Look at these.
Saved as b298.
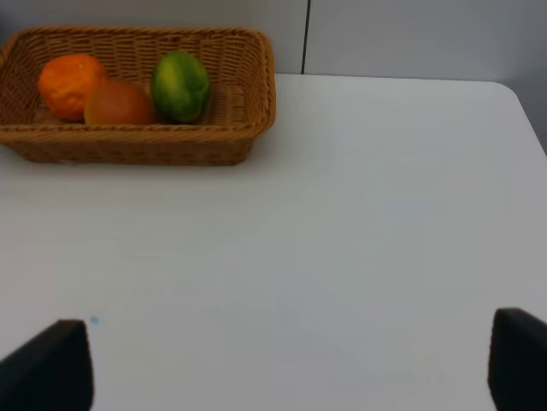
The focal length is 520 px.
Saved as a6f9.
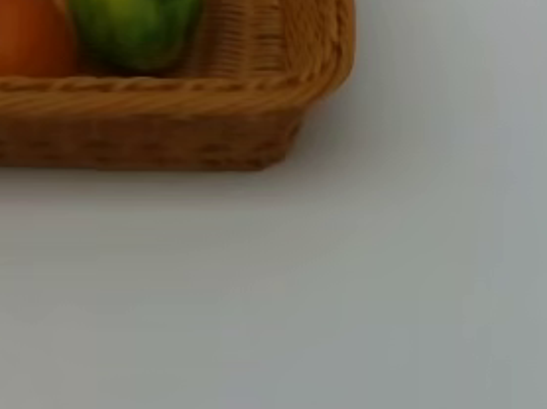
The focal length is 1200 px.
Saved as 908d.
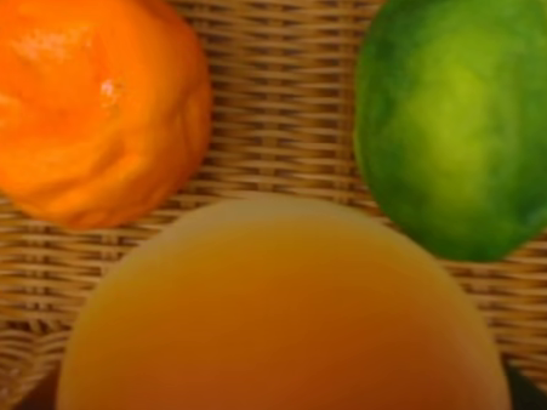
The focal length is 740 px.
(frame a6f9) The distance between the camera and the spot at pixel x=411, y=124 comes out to 570 mm.
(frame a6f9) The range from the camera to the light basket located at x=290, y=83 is 502 mm.
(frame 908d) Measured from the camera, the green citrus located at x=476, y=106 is 187 mm away.
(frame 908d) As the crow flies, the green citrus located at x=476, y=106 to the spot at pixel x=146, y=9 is 89 mm.
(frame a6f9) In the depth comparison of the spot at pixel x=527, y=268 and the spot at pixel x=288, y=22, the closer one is the spot at pixel x=527, y=268.
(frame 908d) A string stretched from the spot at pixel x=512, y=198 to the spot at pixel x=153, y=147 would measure 94 mm.
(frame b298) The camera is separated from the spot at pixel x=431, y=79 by 662 mm.
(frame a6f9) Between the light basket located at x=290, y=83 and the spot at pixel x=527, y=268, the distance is 128 mm.
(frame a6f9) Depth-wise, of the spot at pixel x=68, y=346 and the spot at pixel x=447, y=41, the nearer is the spot at pixel x=68, y=346.
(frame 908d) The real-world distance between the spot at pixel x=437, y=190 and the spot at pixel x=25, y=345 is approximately 136 mm.
